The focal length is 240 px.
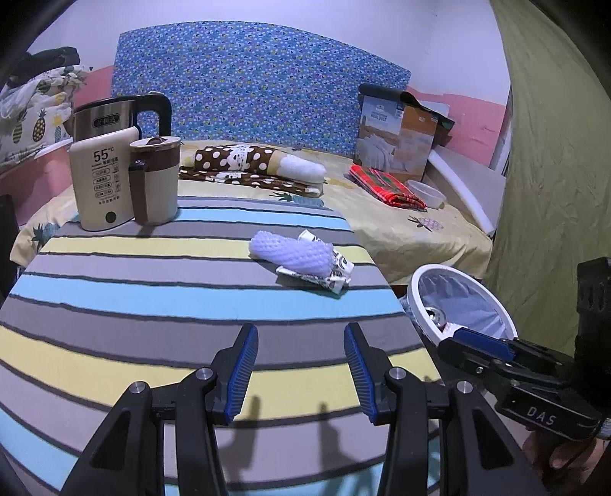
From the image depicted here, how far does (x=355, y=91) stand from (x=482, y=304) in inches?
57.58

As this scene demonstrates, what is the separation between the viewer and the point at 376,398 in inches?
2.66

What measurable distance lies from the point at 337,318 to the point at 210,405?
20.6cm

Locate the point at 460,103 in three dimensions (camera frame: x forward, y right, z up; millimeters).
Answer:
(952, 987, 1031)

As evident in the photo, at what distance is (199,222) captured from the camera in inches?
14.19

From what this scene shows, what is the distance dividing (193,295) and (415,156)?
1.38m

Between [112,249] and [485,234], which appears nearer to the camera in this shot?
[112,249]

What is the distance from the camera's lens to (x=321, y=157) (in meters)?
1.29

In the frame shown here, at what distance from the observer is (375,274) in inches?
13.47

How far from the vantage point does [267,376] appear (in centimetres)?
18.5

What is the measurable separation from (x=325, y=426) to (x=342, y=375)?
0.178 feet

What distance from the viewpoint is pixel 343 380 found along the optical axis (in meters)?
0.20

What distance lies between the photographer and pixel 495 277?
2.691 ft

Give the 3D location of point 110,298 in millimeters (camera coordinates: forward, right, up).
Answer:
(199, -217, -35)

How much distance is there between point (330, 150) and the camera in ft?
4.68

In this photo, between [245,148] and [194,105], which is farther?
[194,105]

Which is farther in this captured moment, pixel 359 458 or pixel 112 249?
pixel 112 249

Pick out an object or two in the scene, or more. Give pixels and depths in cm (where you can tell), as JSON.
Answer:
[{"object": "kettle", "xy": [115, 115]}, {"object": "crumpled printed wrapper", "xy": [335, 273], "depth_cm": 28.7}, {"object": "white trash bin", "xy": [461, 301], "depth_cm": 40.3}, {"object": "cream thermos box", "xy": [103, 183]}, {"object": "white foam fruit net", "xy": [292, 252]}, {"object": "striped table", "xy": [153, 305], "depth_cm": 21.2}]
